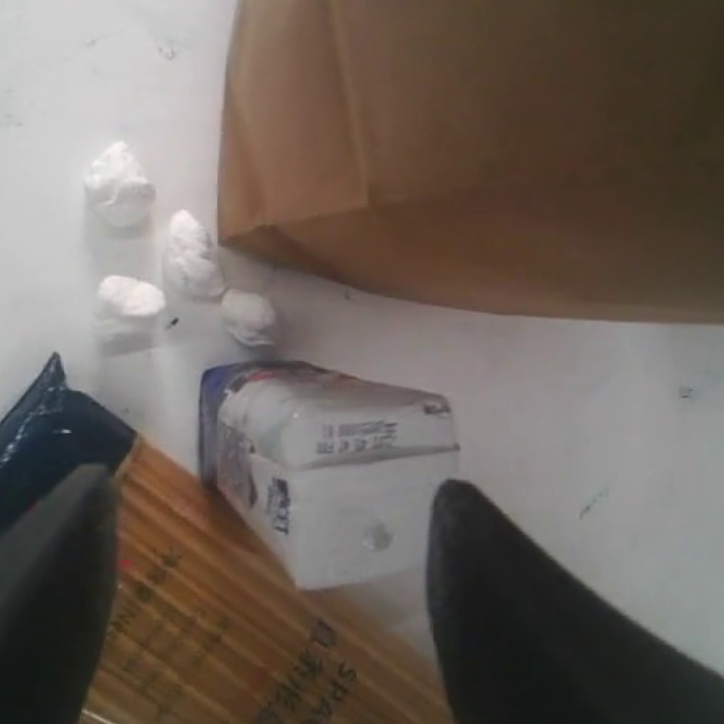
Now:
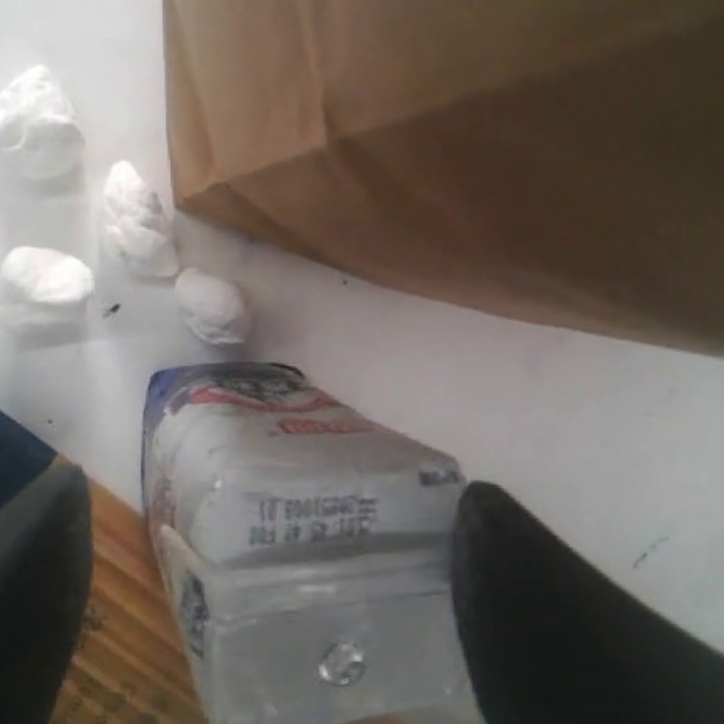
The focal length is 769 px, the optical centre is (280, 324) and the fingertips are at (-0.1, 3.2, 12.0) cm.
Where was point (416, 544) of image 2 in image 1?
[424, 452]
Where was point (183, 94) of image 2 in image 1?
[238, 162]
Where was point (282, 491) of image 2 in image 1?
[335, 419]
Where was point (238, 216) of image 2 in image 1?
[272, 249]
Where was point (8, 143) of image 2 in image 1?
[102, 199]
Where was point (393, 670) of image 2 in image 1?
[408, 541]
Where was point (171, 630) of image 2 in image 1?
[229, 565]
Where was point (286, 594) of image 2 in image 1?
[342, 485]
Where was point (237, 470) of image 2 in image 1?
[305, 407]
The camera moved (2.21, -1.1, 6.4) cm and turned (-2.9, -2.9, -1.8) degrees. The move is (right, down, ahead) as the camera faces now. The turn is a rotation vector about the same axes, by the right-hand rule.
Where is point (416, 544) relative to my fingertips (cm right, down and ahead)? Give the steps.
In image 1: (424, 452)
Lens distortion: small
With the camera's turn undone = (424, 452) rotated by (2.9, 2.9, 1.8) degrees = (460, 419)
Shift in y = 419 − 544 = -125 px
Pixels from centre = 419 − 324 = 95 px
Depth = (focal length × move down − pixels from centre × move ahead) / shift = (769 × (-1.1) − 95 × 6.4) / (-125) = (-845.9 − 608) / (-125) = -1453.9 / (-125) = 11.6 cm
Right of the camera = (x − centre x) × depth / focal length = (416 − 280) × 11.6 / 769 = 2.1 cm
Down from the camera = (y − centre y) × depth / focal length = (544 − 324) × 11.6 / 769 = 3.3 cm
From the fingertips = (right, down, depth) − fingertips = (2.1, 3.3, 11.6) − (-0.1, 3.2, 12.0) = (2.2, 0.1, -0.4) cm
Would the fingertips close on that exact spot? maybe
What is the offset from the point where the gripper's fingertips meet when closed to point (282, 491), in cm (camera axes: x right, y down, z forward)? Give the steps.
In image 1: (335, 419)
Lens distortion: small
With the camera's turn undone = (335, 419) rotated by (2.9, 2.9, 1.8) degrees = (372, 382)
Shift in y = 382 − 491 = -109 px
Pixels from centre = 382 − 324 = 58 px
Depth = (focal length × move down − pixels from centre × move ahead) / shift = (769 × (-1.1) − 58 × 6.4) / (-109) = (-845.9 − 371.2) / (-109) = -1217.1 / (-109) = 11.2 cm
Right of the camera = (x − centre x) × depth / focal length = (282 − 280) × 11.2 / 769 = 0.0 cm
Down from the camera = (y − centre y) × depth / focal length = (491 − 324) × 11.2 / 769 = 2.4 cm
From the fingertips = (right, down, depth) − fingertips = (0.0, 2.4, 11.2) − (-0.1, 3.2, 12.0) = (0.1, -0.8, -0.8) cm
Would the fingertips close on that exact spot? yes
